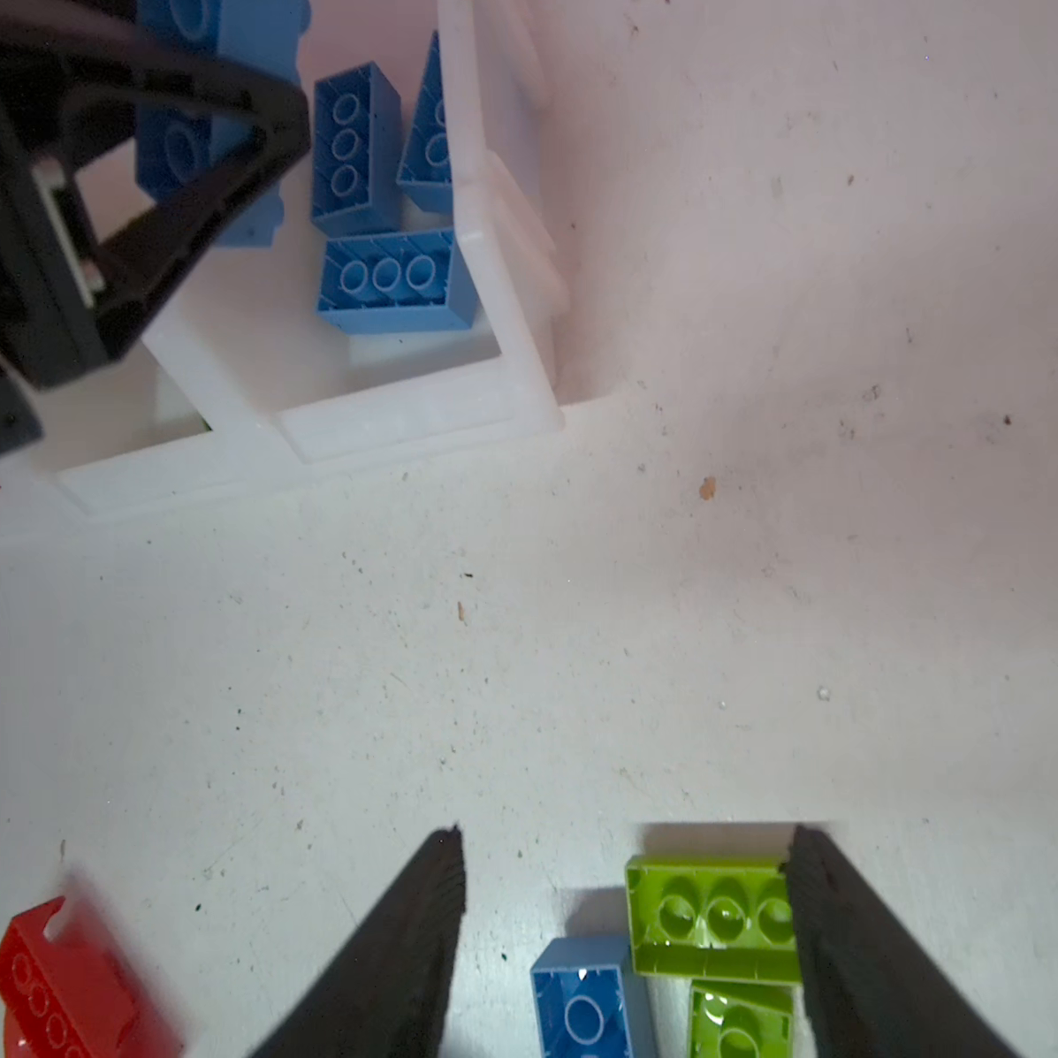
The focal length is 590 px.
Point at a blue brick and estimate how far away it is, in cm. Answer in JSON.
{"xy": [353, 198], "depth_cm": 25.3}
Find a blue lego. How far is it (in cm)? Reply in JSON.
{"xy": [589, 989], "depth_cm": 19.1}
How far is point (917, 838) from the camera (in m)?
0.186
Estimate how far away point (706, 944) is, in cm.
19.4
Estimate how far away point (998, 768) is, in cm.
18.2
